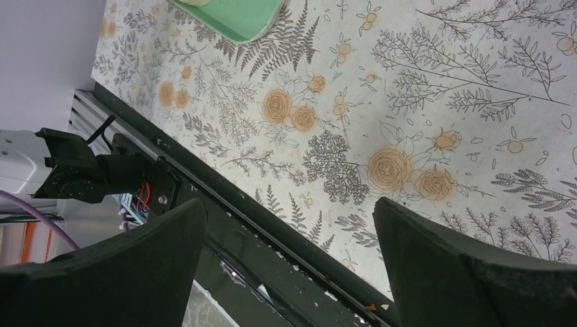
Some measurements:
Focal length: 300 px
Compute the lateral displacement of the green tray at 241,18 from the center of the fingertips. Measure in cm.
6.2 cm left
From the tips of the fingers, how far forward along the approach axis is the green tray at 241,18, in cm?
29.6 cm
